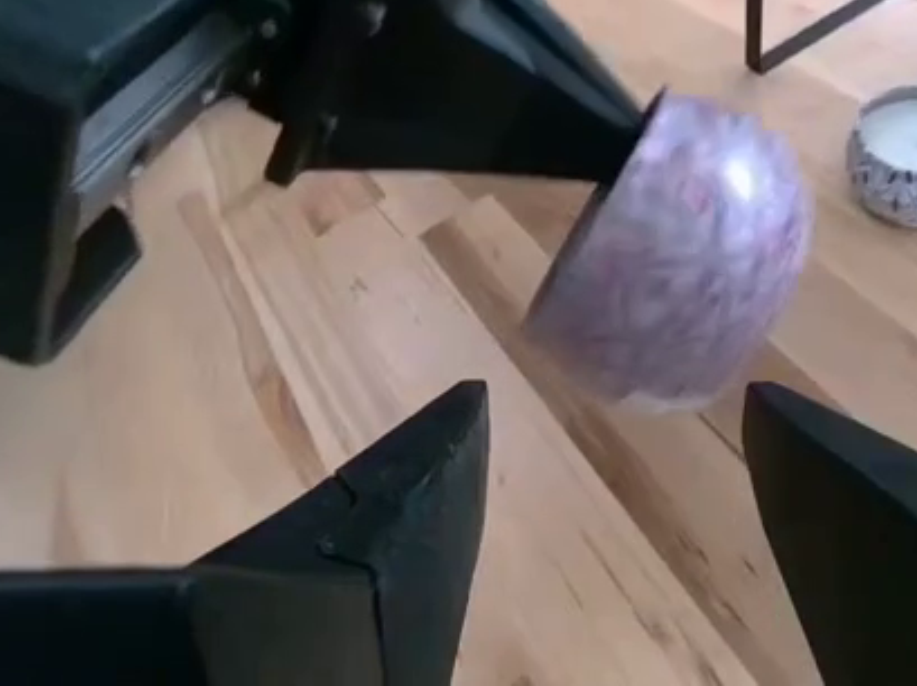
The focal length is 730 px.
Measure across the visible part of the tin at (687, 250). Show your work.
Real size ≈ 5.6 cm
Edge pixels: (598, 393), (764, 130)
Apparent size = sqrt((764 - 598)^2 + (393 - 130)^2) = 311 px
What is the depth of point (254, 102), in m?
0.126
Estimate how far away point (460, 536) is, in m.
0.085
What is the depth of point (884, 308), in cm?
29.5
